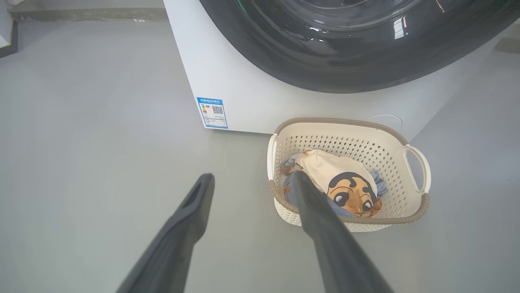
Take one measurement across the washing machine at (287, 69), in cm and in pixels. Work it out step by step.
True size ≈ 56.2 cm
Edge pixels: (185, 69), (476, 69)
Apparent size = 476 - 185 = 291 px
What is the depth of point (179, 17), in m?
0.342
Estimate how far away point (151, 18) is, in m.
1.019
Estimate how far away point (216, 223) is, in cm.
44.1
